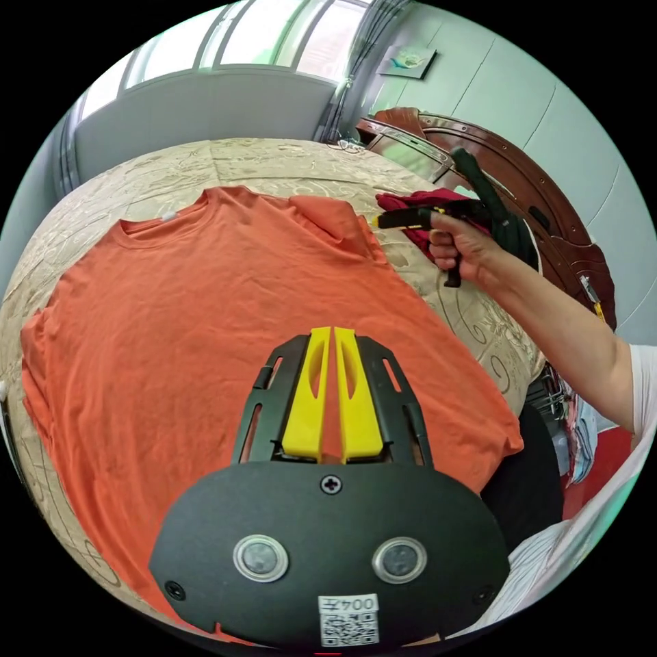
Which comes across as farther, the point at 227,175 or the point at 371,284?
the point at 227,175

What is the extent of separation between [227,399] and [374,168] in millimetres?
1487

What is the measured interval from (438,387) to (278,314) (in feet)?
0.88

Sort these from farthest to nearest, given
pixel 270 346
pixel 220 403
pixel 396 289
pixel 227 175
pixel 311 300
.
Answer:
pixel 227 175
pixel 396 289
pixel 311 300
pixel 270 346
pixel 220 403

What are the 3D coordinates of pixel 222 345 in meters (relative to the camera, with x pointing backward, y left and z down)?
(-0.208, 0.132, 0.015)

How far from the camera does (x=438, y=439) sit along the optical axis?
0.734 ft

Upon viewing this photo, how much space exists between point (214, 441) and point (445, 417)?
0.31 metres

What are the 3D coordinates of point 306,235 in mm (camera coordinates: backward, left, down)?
(-355, 53, -197)

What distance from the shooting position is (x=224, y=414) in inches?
6.84

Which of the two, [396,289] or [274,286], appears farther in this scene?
[396,289]

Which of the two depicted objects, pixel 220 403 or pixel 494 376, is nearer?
pixel 220 403

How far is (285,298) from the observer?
277 mm

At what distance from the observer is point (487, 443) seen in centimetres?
23.3

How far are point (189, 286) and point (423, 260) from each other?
547 millimetres

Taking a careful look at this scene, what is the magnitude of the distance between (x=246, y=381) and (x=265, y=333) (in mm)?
68

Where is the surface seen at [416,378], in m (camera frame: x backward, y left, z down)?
(-0.269, -0.127, 0.067)

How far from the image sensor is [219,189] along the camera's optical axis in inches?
12.59

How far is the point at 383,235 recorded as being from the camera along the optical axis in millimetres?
480

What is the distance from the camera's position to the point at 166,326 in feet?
0.62

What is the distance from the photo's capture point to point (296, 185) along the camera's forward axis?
48.5 centimetres

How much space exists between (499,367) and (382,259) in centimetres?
38.4

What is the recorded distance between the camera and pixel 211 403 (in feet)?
0.57

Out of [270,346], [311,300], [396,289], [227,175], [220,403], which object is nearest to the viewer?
[220,403]
